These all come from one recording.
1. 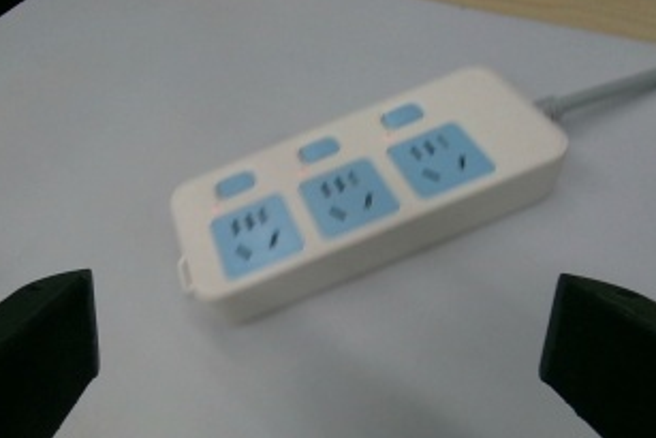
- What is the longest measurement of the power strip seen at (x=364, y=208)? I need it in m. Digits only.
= 0.169
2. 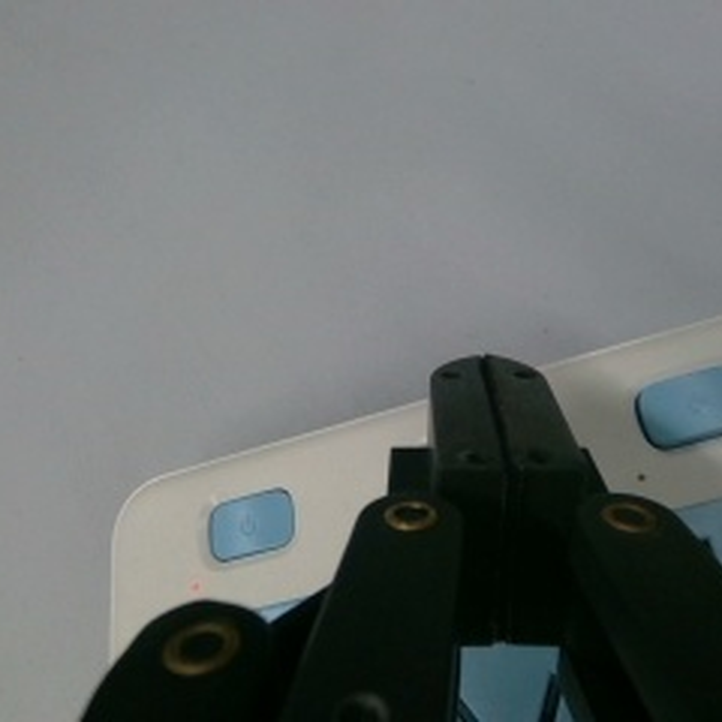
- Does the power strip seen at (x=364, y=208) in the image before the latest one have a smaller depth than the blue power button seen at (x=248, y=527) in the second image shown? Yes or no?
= No.
